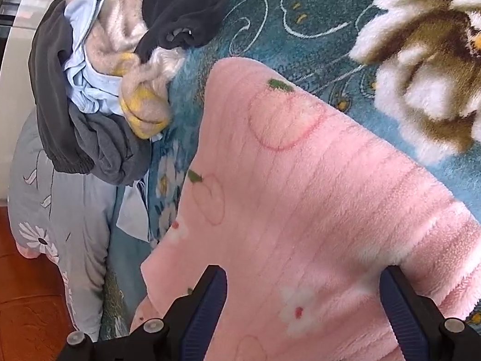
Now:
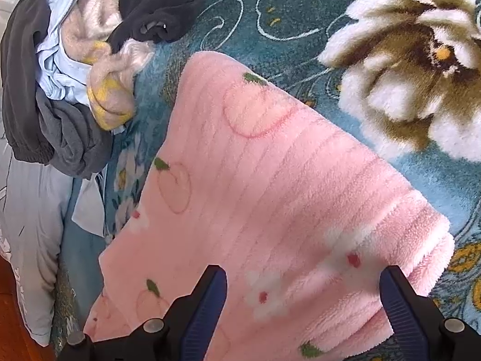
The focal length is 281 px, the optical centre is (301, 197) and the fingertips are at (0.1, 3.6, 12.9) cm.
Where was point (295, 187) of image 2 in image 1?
[327, 202]
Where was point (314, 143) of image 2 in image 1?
[345, 154]
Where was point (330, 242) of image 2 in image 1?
[366, 263]
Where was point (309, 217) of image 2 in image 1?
[341, 236]
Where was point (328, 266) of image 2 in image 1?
[364, 286]
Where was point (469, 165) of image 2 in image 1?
out of view
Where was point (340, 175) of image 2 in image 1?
[374, 190]
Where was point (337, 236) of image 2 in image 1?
[372, 258]
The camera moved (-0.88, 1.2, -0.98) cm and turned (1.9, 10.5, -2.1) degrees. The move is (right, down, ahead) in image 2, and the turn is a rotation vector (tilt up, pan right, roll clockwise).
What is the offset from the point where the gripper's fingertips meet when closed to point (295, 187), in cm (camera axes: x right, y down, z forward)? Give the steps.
Same point in image 1: (327, 202)
Lens distortion: small
Without the rotation = (327, 202) rotated by (-1.9, -10.5, 2.1) degrees = (275, 211)
Parallax in y = 211 − 187 = 24 px
Pixels from centre = 211 − 197 = 14 px
Depth = (focal length × move down − pixels from centre × move ahead) ÷ parallax = (281 × 1.2 − 14 × (-0.98)) ÷ 24 = (337.2 − (-13.72)) ÷ 24 = 350.92 ÷ 24 = 14.6 cm
Right of the camera = (x − centre x) × depth ÷ focal length = (295 − 301) × 14.6 ÷ 281 = -0.3 cm
Down from the camera = (y − centre y) × depth ÷ focal length = (187 − 197) × 14.6 ÷ 281 = -0.5 cm
From the fingertips = (right, down, depth) − fingertips = (-0.3, -0.5, 14.6) − (0.1, 3.6, 12.9) = (-0.4, -4.1, 1.7) cm
Between the fingers? no
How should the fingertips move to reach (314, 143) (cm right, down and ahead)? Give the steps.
Same point in image 1: (345, 154)
Lens distortion: small
Without the rotation = (345, 154) rotated by (-1.9, -10.5, 2.1) degrees = (294, 165)
Parallax in y = 165 − 143 = 22 px
Pixels from centre = 165 − 197 = -32 px
Depth = (focal length × move down − pixels from centre × move ahead) ÷ parallax = (281 × 1.2 − (-32) × (-0.98)) ÷ 22 = (337.2 − 31.36) ÷ 22 = 305.84 ÷ 22 = 13.9 cm
Right of the camera = (x − centre x) × depth ÷ focal length = (314 − 301) × 13.9 ÷ 281 = 0.6 cm
Down from the camera = (y − centre y) × depth ÷ focal length = (143 − 197) × 13.9 ÷ 281 = -2.7 cm
From the fingertips = (right, down, depth) − fingertips = (0.6, -2.7, 13.9) − (0.1, 3.6, 12.9) = (0.5, -6.3, 1.0) cm
Between the fingers? no
